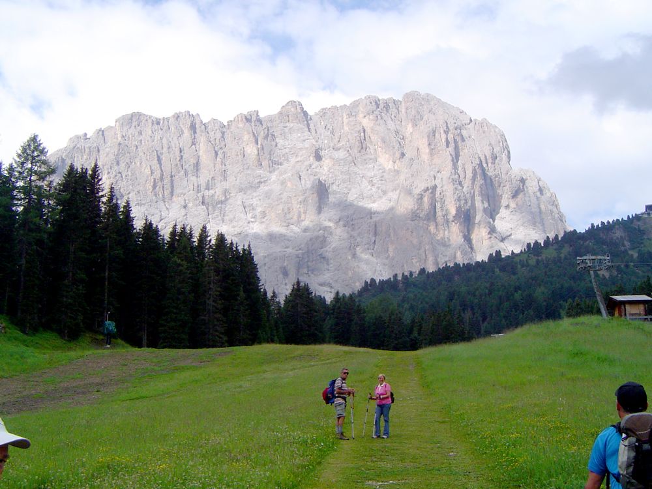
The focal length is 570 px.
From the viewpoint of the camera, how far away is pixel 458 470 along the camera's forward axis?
47.4 ft

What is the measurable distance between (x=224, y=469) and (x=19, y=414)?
22.4 m

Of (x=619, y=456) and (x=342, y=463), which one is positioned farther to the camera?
(x=342, y=463)

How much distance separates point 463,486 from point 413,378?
2862cm

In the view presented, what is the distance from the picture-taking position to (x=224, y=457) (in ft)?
50.1

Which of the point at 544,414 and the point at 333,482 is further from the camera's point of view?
the point at 544,414

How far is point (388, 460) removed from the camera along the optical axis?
16.2 metres

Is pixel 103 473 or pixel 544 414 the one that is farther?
pixel 544 414

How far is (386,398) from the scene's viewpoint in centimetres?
2064

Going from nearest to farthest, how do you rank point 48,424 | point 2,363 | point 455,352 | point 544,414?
point 544,414, point 48,424, point 2,363, point 455,352

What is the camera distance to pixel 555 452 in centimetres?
1420

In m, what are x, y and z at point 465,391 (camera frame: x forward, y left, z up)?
(30.08, -7.35, -7.72)

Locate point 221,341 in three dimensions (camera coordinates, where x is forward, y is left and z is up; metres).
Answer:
(76.69, 14.02, -13.06)

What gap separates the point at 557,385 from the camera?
28812 millimetres

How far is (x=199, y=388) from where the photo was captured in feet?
132

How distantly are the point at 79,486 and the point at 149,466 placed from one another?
2.03 meters

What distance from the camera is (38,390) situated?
38.0 m

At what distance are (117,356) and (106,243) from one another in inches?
790

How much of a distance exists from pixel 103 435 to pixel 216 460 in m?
7.52

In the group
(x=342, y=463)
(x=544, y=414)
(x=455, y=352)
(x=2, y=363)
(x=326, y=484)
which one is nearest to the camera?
(x=326, y=484)

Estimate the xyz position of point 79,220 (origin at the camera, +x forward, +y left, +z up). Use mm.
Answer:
(62938, 27057, 2616)

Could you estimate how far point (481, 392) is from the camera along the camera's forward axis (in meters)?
29.0

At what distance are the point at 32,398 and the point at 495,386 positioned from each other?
91.5 ft
